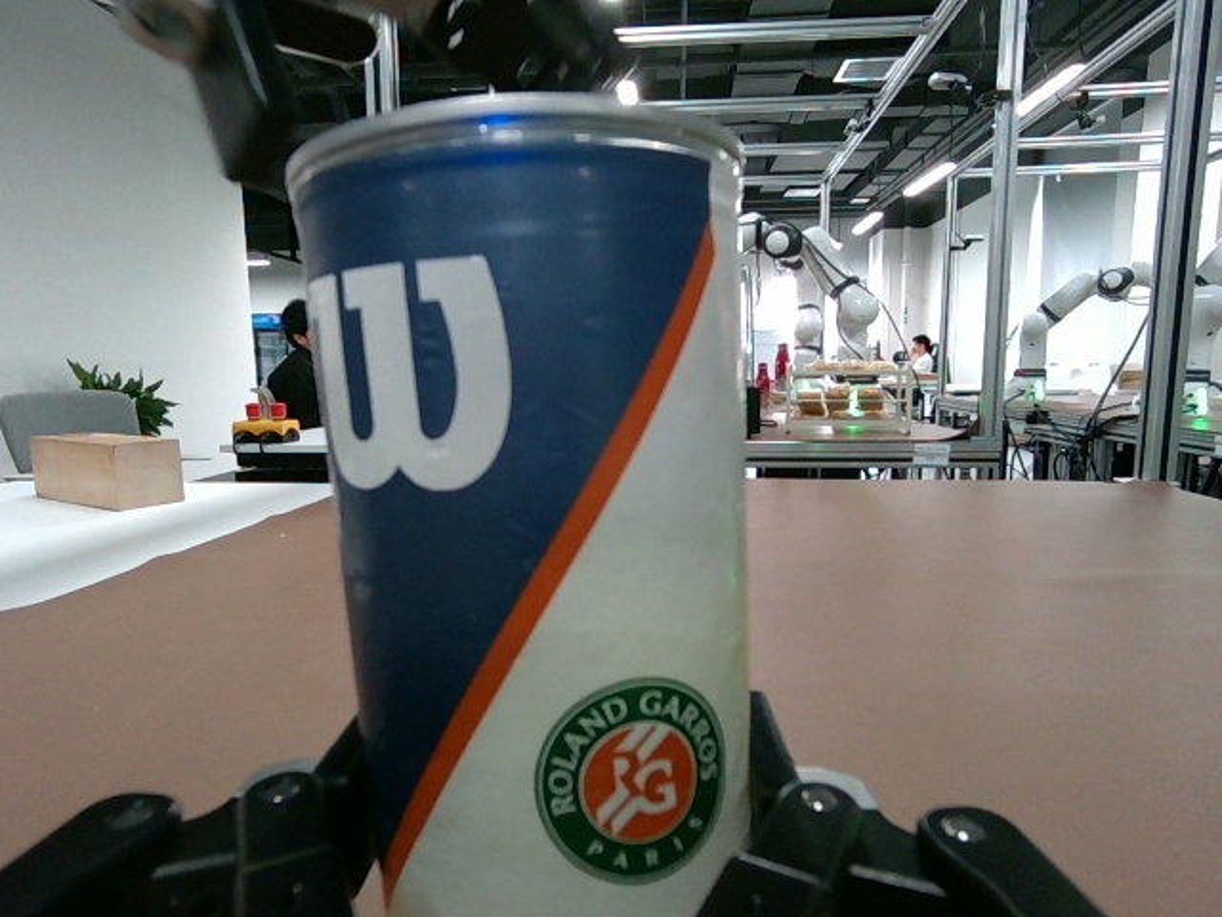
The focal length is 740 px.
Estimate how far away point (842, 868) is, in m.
0.097
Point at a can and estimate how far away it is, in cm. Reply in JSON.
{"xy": [533, 516], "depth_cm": 9.5}
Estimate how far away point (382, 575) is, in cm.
10.3
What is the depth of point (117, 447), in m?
1.016
